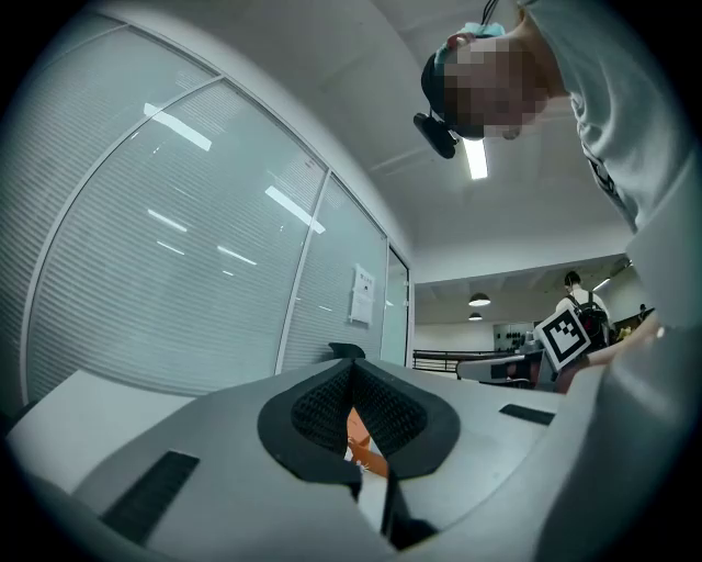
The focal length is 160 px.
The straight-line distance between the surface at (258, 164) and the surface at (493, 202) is 3.9 meters.
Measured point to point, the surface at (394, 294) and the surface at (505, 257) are 2.1 meters apart.
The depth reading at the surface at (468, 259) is 2.6 meters.
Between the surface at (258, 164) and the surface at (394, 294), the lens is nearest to the surface at (258, 164).
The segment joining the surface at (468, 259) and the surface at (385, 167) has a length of 2.1 meters.
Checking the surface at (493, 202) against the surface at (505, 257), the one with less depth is the surface at (505, 257).
